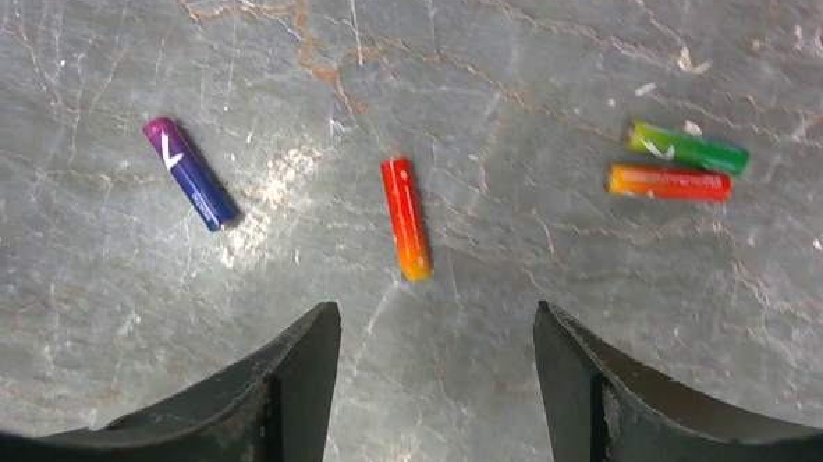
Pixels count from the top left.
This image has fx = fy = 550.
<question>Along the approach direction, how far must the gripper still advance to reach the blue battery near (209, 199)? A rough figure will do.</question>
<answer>5 centimeters</answer>
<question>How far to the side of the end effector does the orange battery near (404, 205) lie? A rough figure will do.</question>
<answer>1 centimeter left</answer>
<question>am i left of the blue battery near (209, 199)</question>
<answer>nope</answer>
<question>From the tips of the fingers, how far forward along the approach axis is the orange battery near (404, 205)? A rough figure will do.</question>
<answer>5 centimeters</answer>
